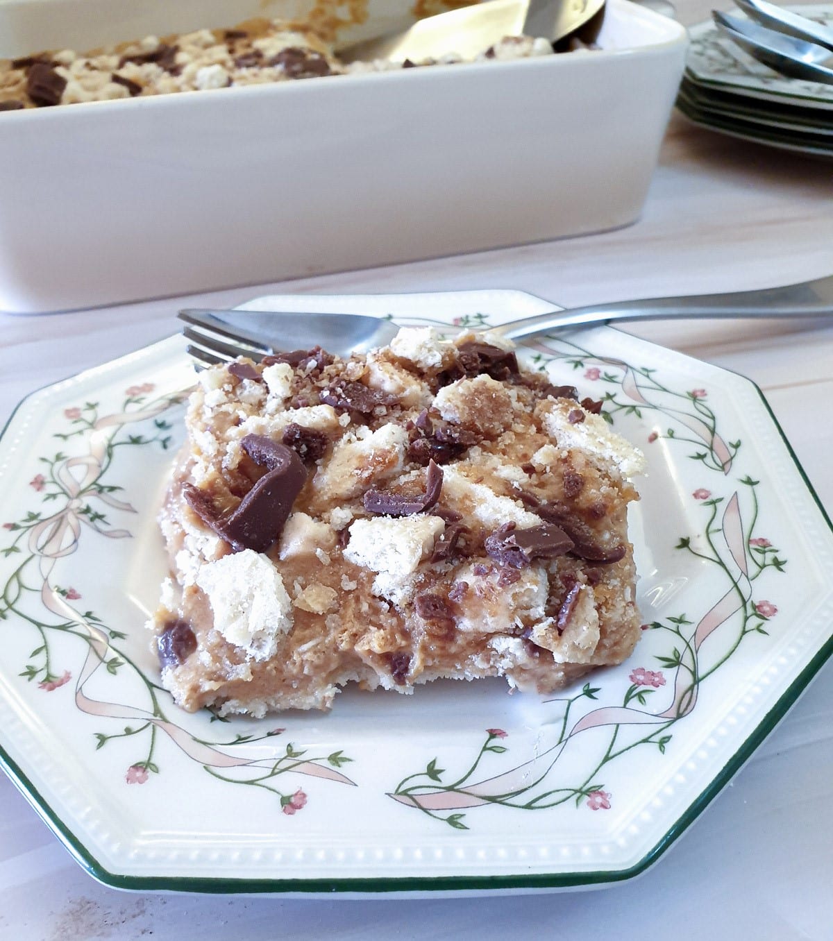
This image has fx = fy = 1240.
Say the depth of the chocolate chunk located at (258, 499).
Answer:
25 cm
